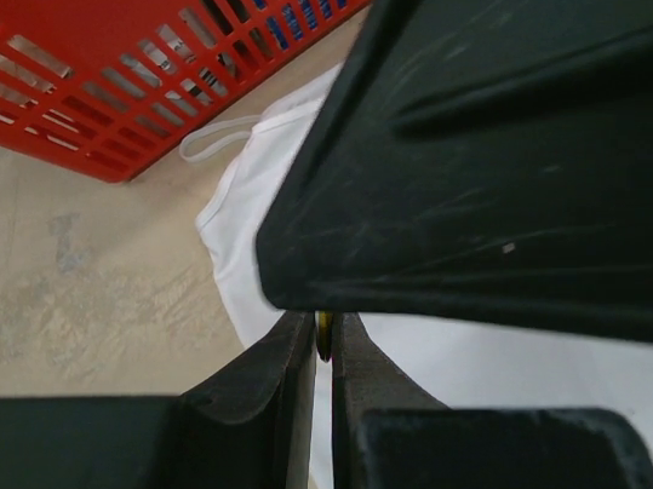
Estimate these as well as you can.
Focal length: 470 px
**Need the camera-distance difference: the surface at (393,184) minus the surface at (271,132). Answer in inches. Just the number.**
-11.9

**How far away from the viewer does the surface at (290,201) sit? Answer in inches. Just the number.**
2.8

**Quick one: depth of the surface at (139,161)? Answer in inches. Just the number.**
15.1

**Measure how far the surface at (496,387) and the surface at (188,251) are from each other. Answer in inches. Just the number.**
9.6

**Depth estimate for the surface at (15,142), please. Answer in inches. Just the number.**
12.0

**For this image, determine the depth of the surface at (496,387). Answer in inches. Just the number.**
11.2

